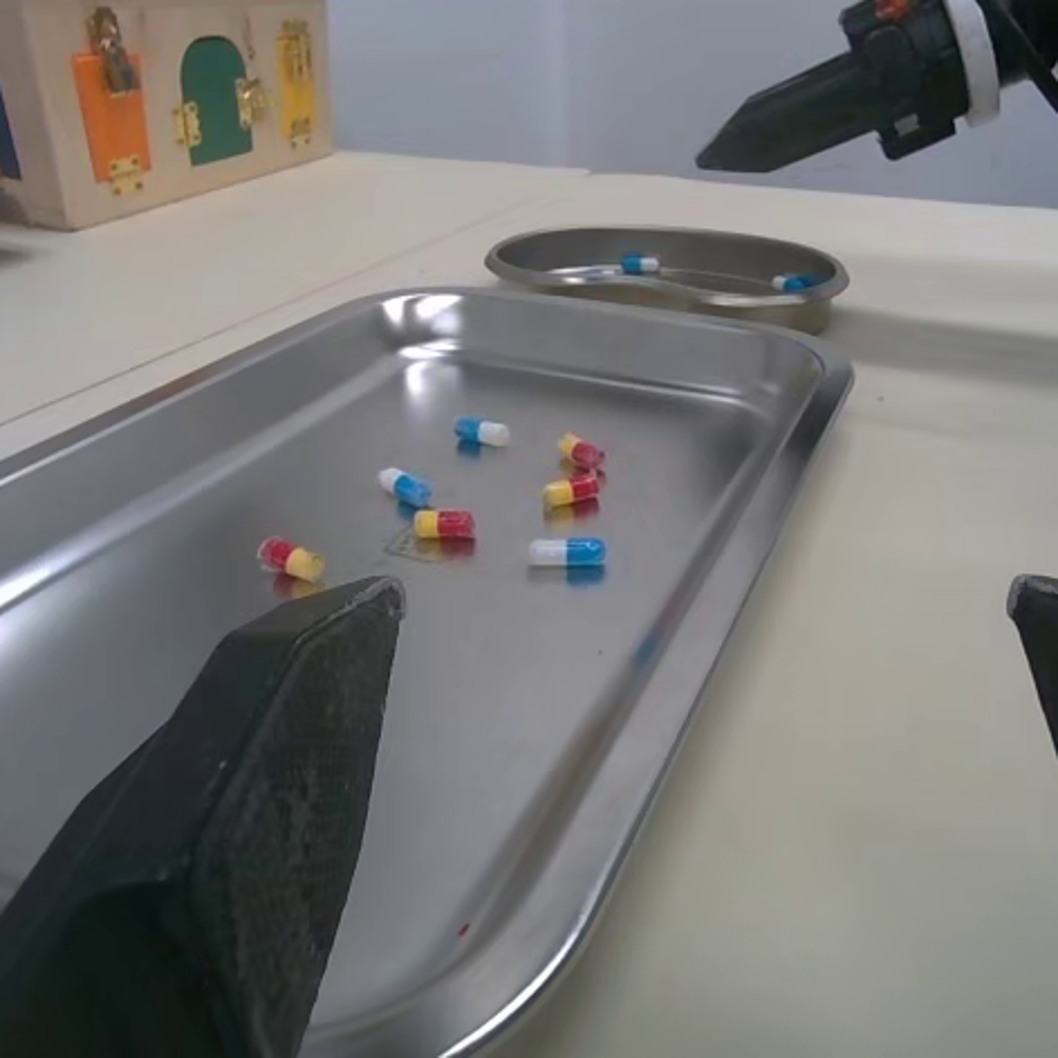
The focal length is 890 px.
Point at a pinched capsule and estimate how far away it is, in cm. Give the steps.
Location: (281, 554)
Edges: (258, 547), (324, 571)
Span in pixels = √((324 − 258)² + (571 − 547)²) = 70 px
Physical span ≈ 2.0 cm
Depth = focal length × physical span ÷ span in pixels = 890 × 2.0 ÷ 70 = 25.4 cm
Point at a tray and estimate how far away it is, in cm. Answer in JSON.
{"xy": [86, 570], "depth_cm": 23.9}
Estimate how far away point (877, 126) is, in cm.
33.5
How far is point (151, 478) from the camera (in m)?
0.270
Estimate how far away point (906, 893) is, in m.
0.157
